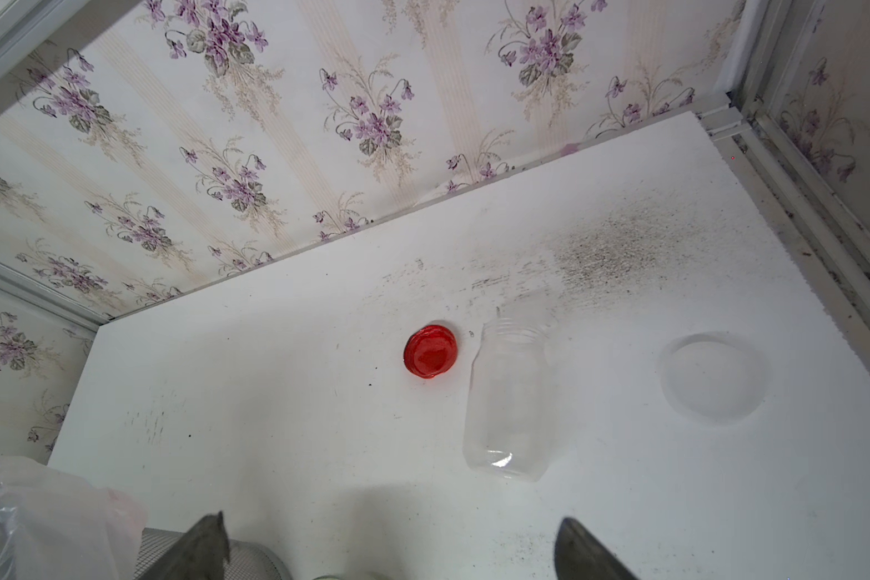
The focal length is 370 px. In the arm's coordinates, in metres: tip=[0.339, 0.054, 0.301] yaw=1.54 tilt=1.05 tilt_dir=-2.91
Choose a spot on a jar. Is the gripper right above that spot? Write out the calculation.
Jar: at (506, 447)
Where the gripper would land: (527, 555)
Gap right in the picture: about -0.005 m
Gap up in the picture: about 0.086 m
Picture right, in the arm's axes = (cos(yaw), sin(yaw)) = (cos(1.54), sin(1.54)) = (0.031, 1.000)
Picture up, in the arm's axes = (-sin(yaw), cos(yaw)) = (-1.000, 0.031)
Move = gap right * picture right + gap up * picture up = -0.005 * (0.031, 1.000) + 0.086 * (-1.000, 0.031) = (-0.086, -0.002) m
Goal = tip + move = (0.339, 0.054) + (-0.086, -0.002) = (0.253, 0.052) m
Length of the move = sqrt((-0.086)^2 + (-0.002)^2) = 0.086 m
Lined up (within 0.02 m)? 0.086 >= 0.02, so no
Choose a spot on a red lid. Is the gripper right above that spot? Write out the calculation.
Red lid: at (432, 345)
Where the gripper would land: (527, 555)
Gap right in the picture: about -0.073 m
Gap up in the picture: about 0.204 m
Picture right, in the arm's axes = (cos(yaw), sin(yaw)) = (cos(1.54), sin(1.54)) = (0.031, 1.000)
Picture up, in the arm's axes = (-sin(yaw), cos(yaw)) = (-1.000, 0.031)
Move = gap right * picture right + gap up * picture up = -0.073 * (0.031, 1.000) + 0.204 * (-1.000, 0.031) = (-0.206, -0.067) m
Goal = tip + move = (0.339, 0.054) + (-0.206, -0.067) = (0.133, -0.013) m
Length of the move = sqrt((-0.206)^2 + (-0.067)^2) = 0.217 m
Lined up (within 0.02 m)? 0.217 >= 0.02, so no
